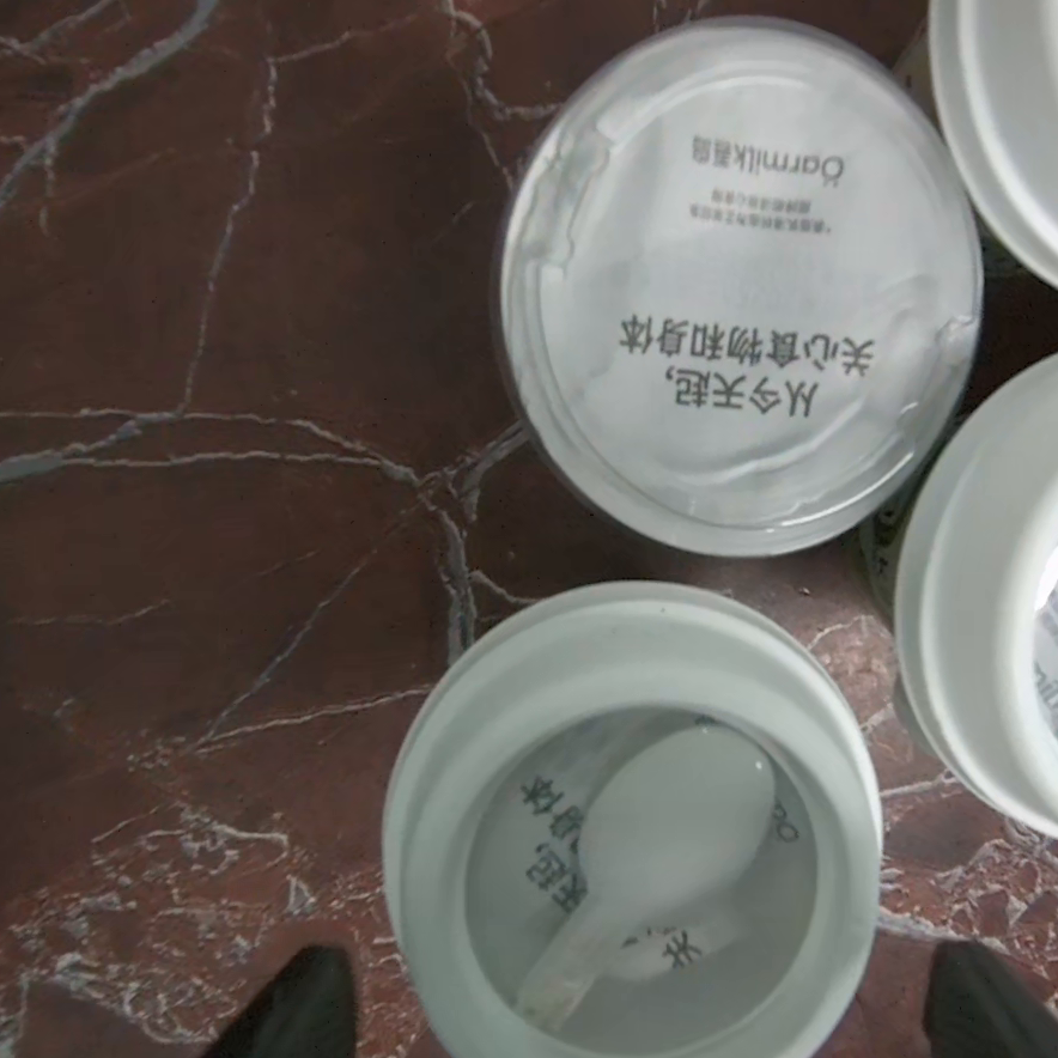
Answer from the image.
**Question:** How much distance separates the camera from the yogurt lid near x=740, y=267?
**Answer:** I'd estimate 12.0 cm.

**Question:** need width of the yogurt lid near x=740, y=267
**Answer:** The yogurt lid near x=740, y=267: about 6.9 cm.

